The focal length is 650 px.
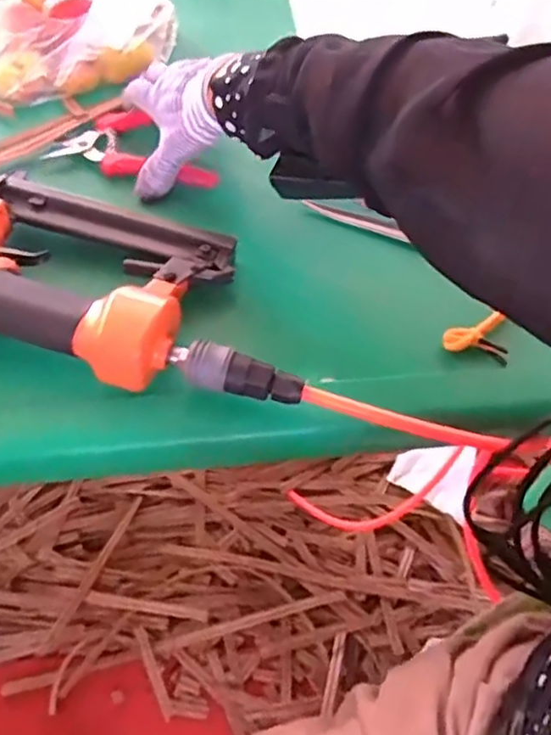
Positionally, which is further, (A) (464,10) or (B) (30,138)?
(A) (464,10)

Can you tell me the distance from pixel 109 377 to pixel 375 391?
17.1cm

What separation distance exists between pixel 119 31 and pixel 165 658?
2.289 feet

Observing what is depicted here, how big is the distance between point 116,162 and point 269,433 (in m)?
0.266

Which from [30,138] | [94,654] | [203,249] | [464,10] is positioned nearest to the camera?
[203,249]

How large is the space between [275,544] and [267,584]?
0.154ft

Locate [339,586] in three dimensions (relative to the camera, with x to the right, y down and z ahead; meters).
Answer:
(0.076, 0.253, 0.827)

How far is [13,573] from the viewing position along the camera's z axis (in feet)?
2.656

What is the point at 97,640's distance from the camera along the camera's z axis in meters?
0.789

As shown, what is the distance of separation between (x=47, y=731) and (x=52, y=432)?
0.479m

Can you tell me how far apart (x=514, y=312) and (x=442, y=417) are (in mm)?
145

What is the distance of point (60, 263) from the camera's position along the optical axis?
488 millimetres

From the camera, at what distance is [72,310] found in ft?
1.324

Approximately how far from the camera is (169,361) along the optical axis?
403mm

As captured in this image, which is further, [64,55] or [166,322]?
[64,55]

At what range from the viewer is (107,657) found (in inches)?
30.82

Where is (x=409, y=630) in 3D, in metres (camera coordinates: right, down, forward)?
(0.151, 0.290, 0.797)

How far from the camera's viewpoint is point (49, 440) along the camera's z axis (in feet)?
1.359

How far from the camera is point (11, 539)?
2.714ft

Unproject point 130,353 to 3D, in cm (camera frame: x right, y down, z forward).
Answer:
(-8.7, -1.0, 39.0)

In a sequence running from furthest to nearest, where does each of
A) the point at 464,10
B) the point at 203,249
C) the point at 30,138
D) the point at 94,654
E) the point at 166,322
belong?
the point at 94,654
the point at 464,10
the point at 30,138
the point at 203,249
the point at 166,322

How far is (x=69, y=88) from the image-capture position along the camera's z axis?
575 mm

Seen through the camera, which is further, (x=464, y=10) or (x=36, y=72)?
(x=464, y=10)
